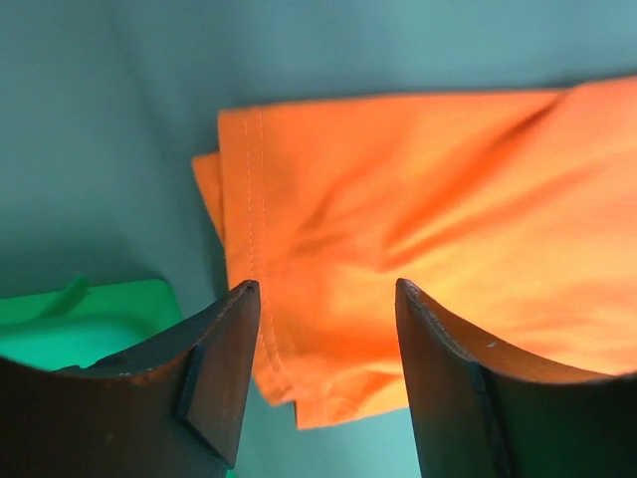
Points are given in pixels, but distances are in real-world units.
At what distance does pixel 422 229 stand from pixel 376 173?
0.119ft

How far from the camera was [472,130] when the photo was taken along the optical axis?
17.1 cm

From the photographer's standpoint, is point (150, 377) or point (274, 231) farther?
point (274, 231)

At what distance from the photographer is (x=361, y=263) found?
0.637ft

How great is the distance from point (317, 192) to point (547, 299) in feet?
0.46

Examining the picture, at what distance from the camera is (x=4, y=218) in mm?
179

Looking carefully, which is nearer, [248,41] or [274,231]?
[248,41]

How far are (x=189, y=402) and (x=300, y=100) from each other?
0.13 metres

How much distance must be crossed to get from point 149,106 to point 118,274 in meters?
0.09

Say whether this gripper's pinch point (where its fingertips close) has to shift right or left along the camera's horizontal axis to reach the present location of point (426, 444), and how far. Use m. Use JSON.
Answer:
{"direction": "right", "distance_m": 0.027}

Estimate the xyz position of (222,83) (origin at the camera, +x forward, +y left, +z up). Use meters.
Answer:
(0.160, 0.042, 0.065)

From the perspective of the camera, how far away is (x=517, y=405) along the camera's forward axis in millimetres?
53

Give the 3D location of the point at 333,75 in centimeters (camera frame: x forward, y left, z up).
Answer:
(16.1, -0.4, 6.8)

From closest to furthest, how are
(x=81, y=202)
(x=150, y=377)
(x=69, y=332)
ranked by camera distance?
1. (x=150, y=377)
2. (x=69, y=332)
3. (x=81, y=202)

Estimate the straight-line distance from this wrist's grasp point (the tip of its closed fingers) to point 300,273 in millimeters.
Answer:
42

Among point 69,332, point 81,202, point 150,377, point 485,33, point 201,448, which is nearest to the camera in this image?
point 150,377

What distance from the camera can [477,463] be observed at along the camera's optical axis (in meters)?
0.07

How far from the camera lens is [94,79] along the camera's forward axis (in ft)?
0.52

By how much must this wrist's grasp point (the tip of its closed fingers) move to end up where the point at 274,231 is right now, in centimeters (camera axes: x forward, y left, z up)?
(3.0, 2.4, 2.3)

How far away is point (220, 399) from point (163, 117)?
0.399 ft

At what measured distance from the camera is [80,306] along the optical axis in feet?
0.52

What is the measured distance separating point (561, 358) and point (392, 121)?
169 millimetres

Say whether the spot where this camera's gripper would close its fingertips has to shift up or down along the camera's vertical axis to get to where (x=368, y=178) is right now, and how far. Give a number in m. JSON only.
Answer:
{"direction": "up", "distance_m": 0.047}

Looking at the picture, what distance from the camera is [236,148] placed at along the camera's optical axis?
0.16 metres

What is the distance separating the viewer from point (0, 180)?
172 millimetres

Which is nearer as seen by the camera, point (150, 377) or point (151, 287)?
point (150, 377)

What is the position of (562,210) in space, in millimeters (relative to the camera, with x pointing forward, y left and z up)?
(189, -117, 14)
